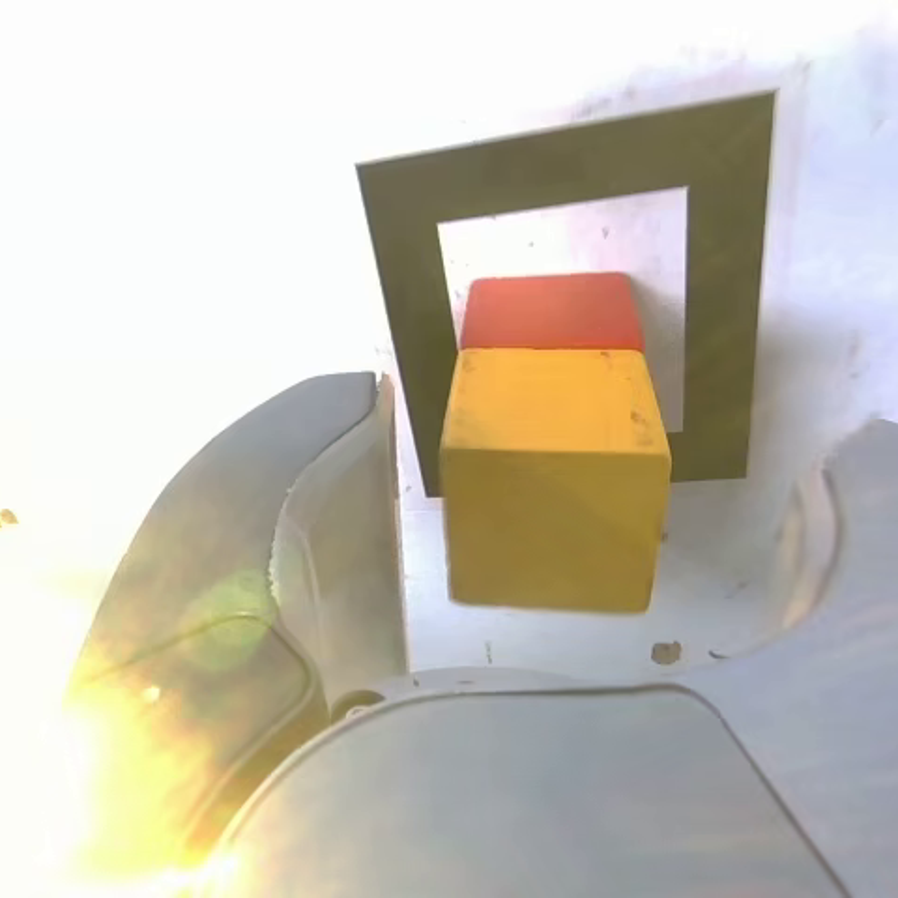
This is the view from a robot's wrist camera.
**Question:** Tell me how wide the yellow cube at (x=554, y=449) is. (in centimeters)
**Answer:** The yellow cube at (x=554, y=449): about 4.1cm.

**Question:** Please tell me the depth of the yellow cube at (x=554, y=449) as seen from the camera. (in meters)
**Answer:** Depth: 0.131m.

